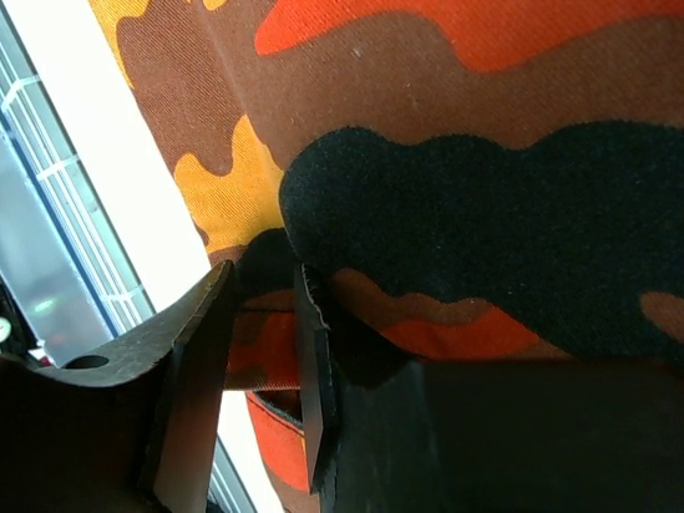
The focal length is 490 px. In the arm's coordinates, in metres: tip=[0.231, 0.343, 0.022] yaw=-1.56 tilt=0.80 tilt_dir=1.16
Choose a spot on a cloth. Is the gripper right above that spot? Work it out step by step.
Cloth: at (446, 103)
Spot straight below the gripper: (265, 275)
Gap right in the image ≈ 0.049 m
Gap up in the image ≈ 0.068 m
Image right, in the arm's axes = (cos(yaw), sin(yaw)) = (cos(-1.56), sin(-1.56)) = (0.011, -1.000)
Image up, in the arm's axes = (-sin(yaw), cos(yaw)) = (1.000, 0.011)
Move = gap right × image right + gap up × image up = 0.049 × (0.011, -1.000) + 0.068 × (1.000, 0.011) = (0.069, -0.048) m
New position = tip + move = (0.231, 0.343) + (0.069, -0.048) = (0.300, 0.295) m
Length of the move = √(0.069² + (-0.048)²) = 0.084 m
Lined up (within 0.02 m)? 0.084 ≥ 0.02, so no
